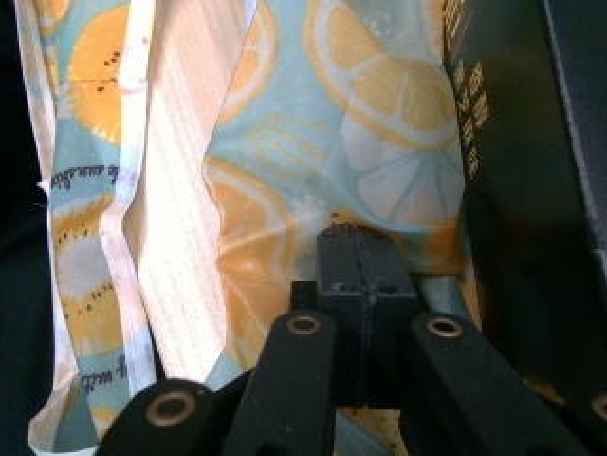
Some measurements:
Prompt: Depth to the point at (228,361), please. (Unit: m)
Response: Around 0.089 metres.

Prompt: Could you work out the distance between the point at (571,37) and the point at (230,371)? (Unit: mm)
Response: Around 86 millimetres.

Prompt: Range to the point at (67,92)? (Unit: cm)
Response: Around 12.7 centimetres.

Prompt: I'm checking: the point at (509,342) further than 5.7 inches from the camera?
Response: Nope.

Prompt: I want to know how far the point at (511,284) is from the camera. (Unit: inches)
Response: Around 3.2 inches.

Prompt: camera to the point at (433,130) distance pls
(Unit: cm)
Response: Around 9.3 centimetres.

